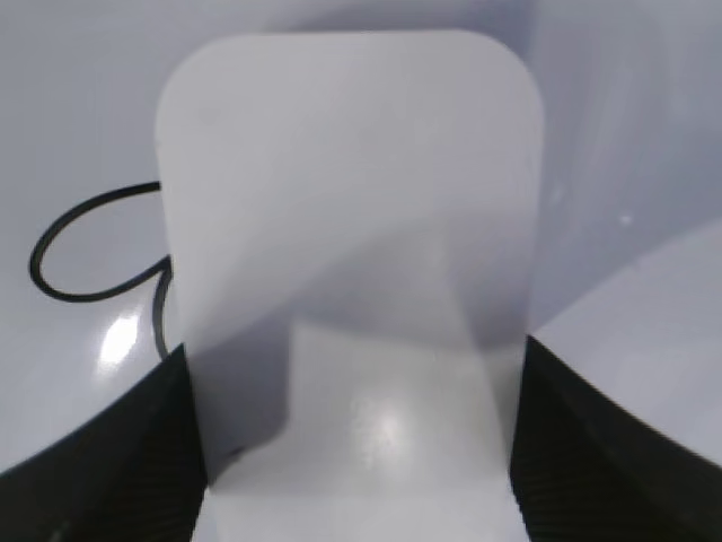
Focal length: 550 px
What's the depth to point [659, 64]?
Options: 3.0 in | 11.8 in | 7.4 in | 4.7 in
4.7 in
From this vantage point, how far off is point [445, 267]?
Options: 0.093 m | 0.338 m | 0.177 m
0.093 m
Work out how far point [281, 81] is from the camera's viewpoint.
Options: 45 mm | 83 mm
83 mm
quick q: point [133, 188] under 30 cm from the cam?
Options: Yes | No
Yes
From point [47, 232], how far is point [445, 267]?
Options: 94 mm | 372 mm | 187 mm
94 mm
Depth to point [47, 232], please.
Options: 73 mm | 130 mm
130 mm
